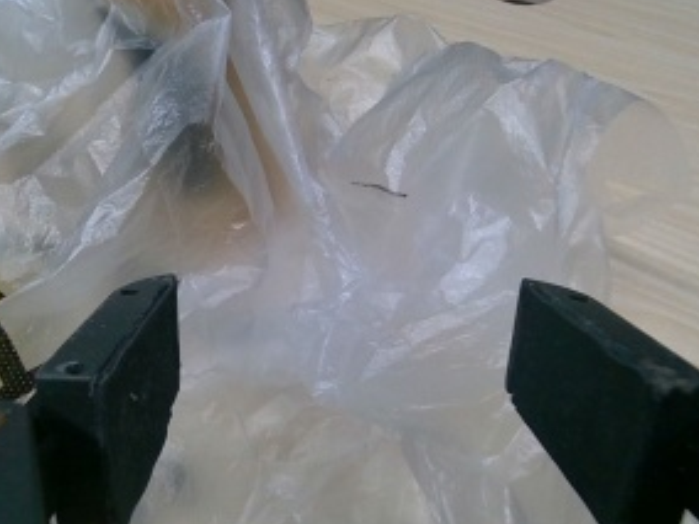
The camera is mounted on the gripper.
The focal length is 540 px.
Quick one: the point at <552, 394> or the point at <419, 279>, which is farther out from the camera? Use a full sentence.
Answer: Between the point at <419, 279> and the point at <552, 394>, the more distant from the lens is the point at <419, 279>.
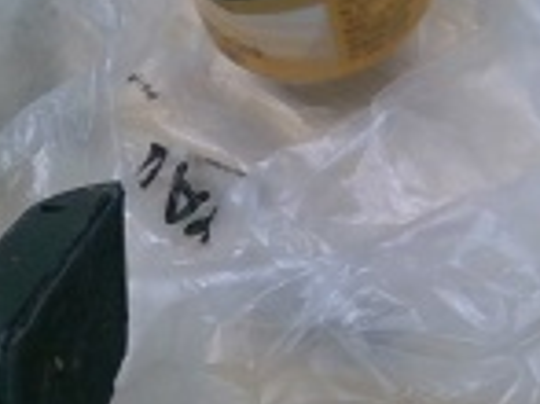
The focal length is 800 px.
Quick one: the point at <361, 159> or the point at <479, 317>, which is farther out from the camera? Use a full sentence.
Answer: Between the point at <479, 317> and the point at <361, 159>, the more distant from the lens is the point at <361, 159>.
